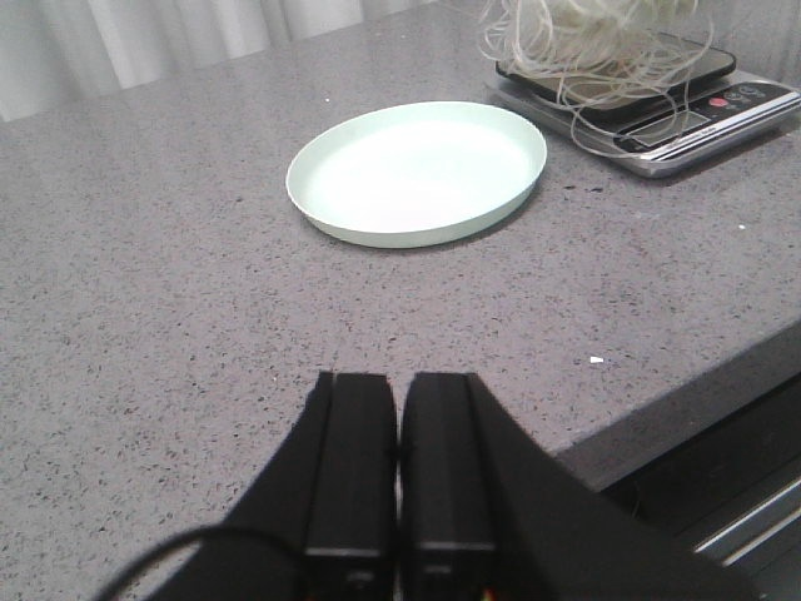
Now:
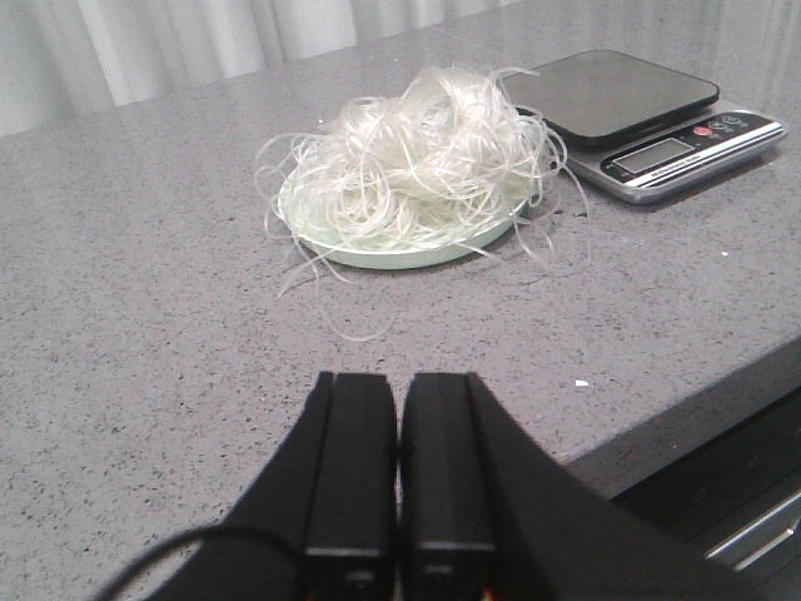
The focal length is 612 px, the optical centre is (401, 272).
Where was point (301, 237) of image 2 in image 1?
[309, 217]
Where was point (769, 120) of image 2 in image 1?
[787, 90]
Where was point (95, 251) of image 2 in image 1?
[104, 233]
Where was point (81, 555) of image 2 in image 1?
[97, 534]
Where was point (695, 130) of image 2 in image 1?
[711, 101]
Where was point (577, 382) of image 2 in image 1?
[592, 358]
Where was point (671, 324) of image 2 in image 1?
[687, 299]
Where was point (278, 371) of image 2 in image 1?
[289, 351]
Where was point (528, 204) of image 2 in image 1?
[540, 180]
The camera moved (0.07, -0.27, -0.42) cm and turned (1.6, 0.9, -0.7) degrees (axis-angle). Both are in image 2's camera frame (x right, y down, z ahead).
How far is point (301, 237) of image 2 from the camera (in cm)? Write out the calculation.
Same point in image 1: (309, 217)
Lens distortion: small
With the camera's turn undone = (309, 217) rotated by (-1.6, -0.9, 0.7) degrees = (300, 233)
Parallax in y = 233 − 237 = -4 px, too small to triangulate
Estimated depth ≈ 39.8 cm
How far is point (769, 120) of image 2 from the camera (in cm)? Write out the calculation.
Same point in image 1: (787, 90)
Lens distortion: small
With the camera's turn undone = (787, 90) rotated by (-1.6, -0.9, 0.7) degrees = (773, 115)
Parallax in y = 115 − 120 = -5 px, too small to triangulate
Estimated depth ≈ 44.7 cm
